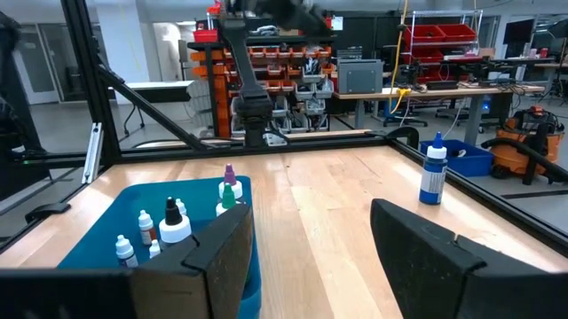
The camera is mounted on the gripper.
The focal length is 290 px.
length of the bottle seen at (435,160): 11.8 cm
